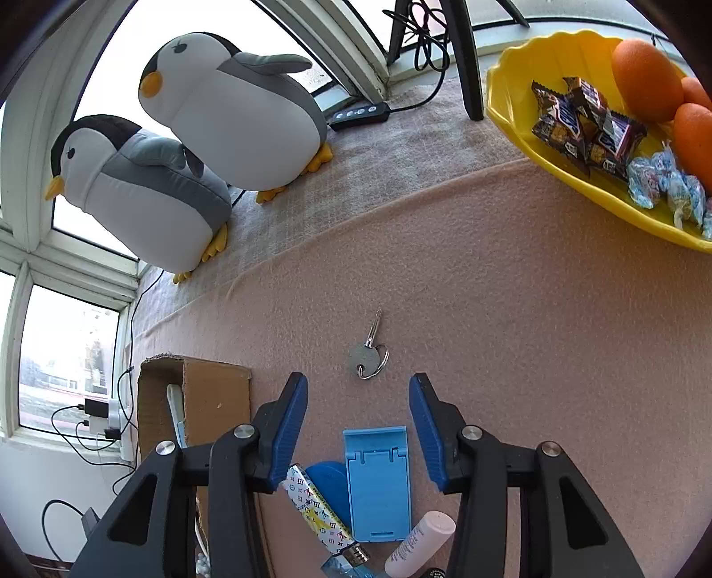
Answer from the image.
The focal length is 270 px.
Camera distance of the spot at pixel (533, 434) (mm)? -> Around 109 mm
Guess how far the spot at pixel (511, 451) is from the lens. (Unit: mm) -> Around 70 mm
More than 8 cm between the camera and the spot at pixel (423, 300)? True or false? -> True
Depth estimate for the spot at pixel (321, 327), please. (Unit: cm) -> Around 19.5 cm
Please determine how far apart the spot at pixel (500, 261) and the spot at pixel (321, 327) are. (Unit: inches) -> Around 5.0 in
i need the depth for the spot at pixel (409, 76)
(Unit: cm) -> Around 21.6 cm
